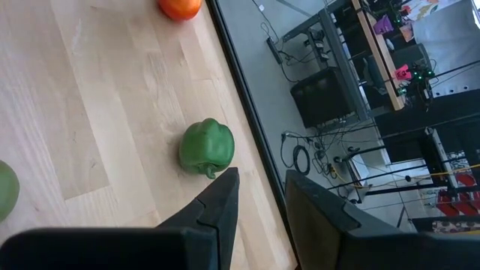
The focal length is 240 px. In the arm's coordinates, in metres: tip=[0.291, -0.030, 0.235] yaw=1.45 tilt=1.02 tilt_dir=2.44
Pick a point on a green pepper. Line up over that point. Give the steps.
Green pepper: at (207, 145)
Going straight down, the gripper lands at: (106, 220)
Error right in the picture: about 0.092 m
Error up in the picture: about 0.102 m
Picture right, in the arm's axes = (cos(yaw), sin(yaw)) = (cos(1.45), sin(1.45)) = (0.121, 0.993)
Picture up, in the arm's axes = (-sin(yaw), cos(yaw)) = (-0.993, 0.121)
Move = error right * picture right + error up * picture up = 0.092 * (0.121, 0.993) + 0.102 * (-0.993, 0.121) = (-0.090, 0.104) m
Target = tip + move = (0.291, -0.030) + (-0.090, 0.104) = (0.201, 0.074) m
Distance to move = sqrt((-0.090)^2 + 0.104^2) = 0.138 m
Lined up already (within 0.02 m)? 0.138 >= 0.02, so no
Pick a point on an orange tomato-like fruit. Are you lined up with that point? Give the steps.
Orange tomato-like fruit: at (182, 14)
Going straight down, the gripper lands at: (106, 220)
Error right in the picture: about 0.037 m
Error up in the picture: about 0.338 m
Picture right, in the arm's axes = (cos(yaw), sin(yaw)) = (cos(1.45), sin(1.45)) = (0.121, 0.993)
Picture up, in the arm's axes = (-sin(yaw), cos(yaw)) = (-0.993, 0.121)
Move = error right * picture right + error up * picture up = 0.037 * (0.121, 0.993) + 0.338 * (-0.993, 0.121) = (-0.331, 0.078) m
Target = tip + move = (0.291, -0.030) + (-0.331, 0.078) = (-0.040, 0.048) m
Distance to move = sqrt((-0.331)^2 + 0.078^2) = 0.340 m
Lined up (within 0.02 m)? 0.340 >= 0.02, so no
